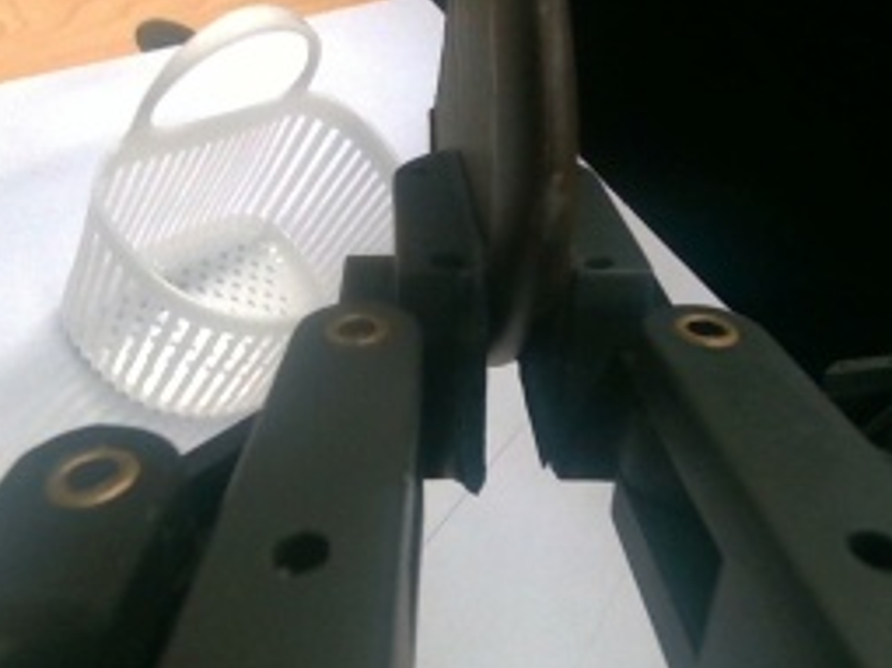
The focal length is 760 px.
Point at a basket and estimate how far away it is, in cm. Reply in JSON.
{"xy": [239, 194], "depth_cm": 36.7}
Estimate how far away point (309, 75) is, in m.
0.319
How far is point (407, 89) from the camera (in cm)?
55.5
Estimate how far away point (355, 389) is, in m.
0.073
